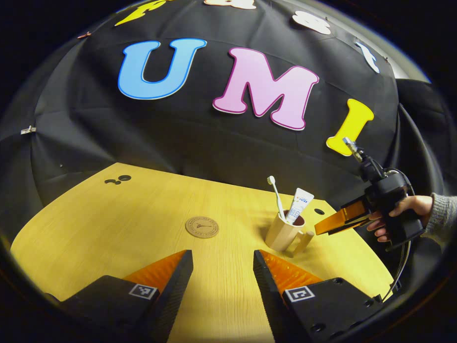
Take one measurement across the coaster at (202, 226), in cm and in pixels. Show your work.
Real size ≈ 9.0 cm
Opposite edges: (184, 225), (218, 229)
Apparent size = √((218 - 184)² + (229 - 225)²) = 34 px
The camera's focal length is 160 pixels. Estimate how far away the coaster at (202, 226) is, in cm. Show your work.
Depth = focal length × real size / apparent size = 160 × 9.0 / 34 = 42.4 cm
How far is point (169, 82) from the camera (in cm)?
42.2
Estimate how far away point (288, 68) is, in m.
0.402
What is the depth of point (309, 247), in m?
0.391
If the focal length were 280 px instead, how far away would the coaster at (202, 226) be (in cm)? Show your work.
Depth = focal length × real size / apparent size = 280 × 9.0 / 34 = 74.1 cm
